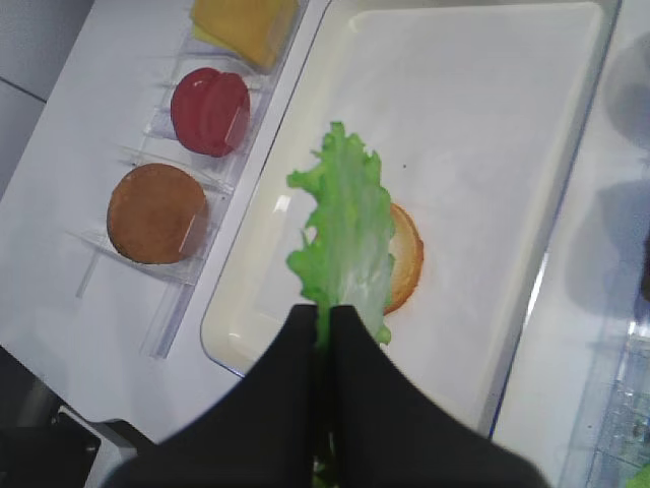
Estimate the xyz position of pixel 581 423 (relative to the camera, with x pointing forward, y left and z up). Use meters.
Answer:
(0.289, -0.147, -0.112)

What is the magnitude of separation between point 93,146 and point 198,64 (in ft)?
0.637

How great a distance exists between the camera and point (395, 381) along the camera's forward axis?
0.271 feet

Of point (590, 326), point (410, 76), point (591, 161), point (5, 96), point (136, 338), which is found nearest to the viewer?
point (590, 326)

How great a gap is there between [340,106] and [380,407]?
40.7 cm

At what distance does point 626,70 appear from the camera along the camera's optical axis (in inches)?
13.23

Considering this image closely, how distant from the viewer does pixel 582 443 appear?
0.286m

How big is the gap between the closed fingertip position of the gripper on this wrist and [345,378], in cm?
3.8

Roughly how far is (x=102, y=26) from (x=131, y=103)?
0.199 metres

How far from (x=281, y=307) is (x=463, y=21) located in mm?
283

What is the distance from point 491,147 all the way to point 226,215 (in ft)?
0.850

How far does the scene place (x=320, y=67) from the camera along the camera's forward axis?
0.474 meters

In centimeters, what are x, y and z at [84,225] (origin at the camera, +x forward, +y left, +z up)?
(62.1, 30.2, 0.5)

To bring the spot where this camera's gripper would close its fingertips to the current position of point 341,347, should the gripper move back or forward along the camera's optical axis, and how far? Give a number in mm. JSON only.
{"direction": "back", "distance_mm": 27}

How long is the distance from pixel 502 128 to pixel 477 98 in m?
0.035

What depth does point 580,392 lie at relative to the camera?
294mm

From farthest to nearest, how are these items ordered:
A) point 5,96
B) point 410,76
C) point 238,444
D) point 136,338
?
point 5,96, point 136,338, point 410,76, point 238,444

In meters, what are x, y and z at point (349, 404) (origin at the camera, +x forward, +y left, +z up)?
(0.076, -0.003, -0.027)

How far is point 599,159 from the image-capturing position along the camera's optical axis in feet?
1.078

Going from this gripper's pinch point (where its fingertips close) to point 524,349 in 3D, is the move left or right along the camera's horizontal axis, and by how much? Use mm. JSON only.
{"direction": "right", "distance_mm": 125}

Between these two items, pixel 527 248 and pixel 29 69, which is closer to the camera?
pixel 527 248

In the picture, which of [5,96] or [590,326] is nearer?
[590,326]

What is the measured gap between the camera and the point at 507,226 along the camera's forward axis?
343 mm

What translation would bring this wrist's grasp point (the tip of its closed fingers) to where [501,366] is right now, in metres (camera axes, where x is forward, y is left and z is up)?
(0.195, -0.111, -0.062)

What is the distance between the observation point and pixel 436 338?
1.134 feet

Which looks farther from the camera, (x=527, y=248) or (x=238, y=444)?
(x=527, y=248)

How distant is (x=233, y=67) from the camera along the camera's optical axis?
0.555m
